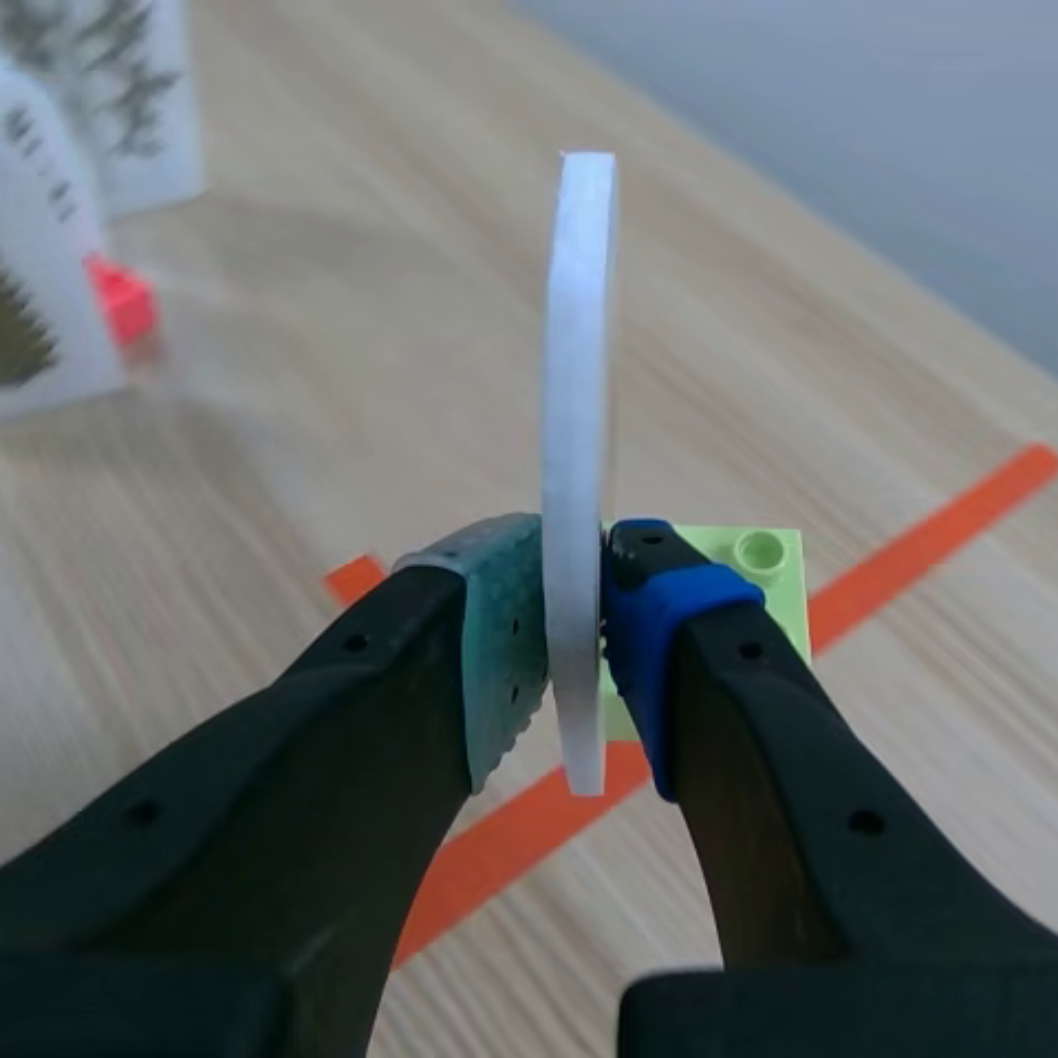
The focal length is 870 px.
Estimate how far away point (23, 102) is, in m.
0.267
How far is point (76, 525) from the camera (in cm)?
27.9
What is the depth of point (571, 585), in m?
0.089
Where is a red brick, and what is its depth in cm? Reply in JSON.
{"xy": [120, 307], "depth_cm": 32.7}
